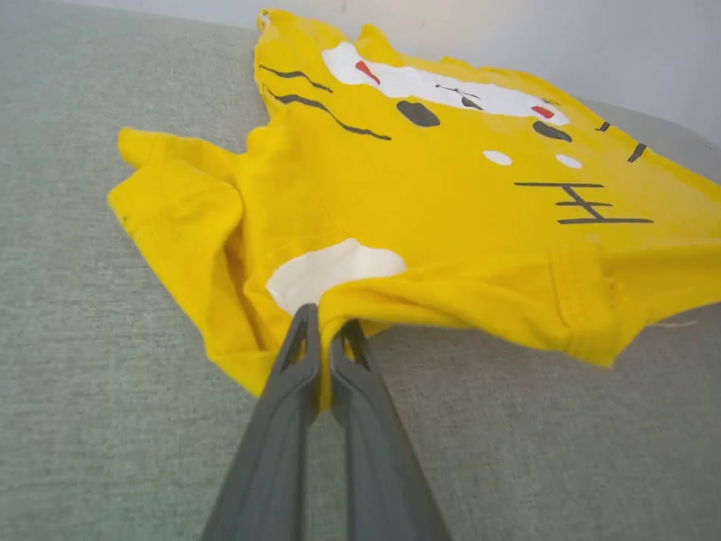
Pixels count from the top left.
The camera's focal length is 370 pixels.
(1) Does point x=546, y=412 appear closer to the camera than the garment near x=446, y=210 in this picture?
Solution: Yep.
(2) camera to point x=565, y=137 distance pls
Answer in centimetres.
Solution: 30.1 centimetres.
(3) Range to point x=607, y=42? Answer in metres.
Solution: 0.554 metres.
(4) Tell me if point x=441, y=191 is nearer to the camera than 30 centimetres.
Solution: Yep.
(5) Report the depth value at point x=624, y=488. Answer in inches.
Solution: 5.6 inches.
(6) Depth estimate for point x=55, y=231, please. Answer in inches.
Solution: 5.2 inches.
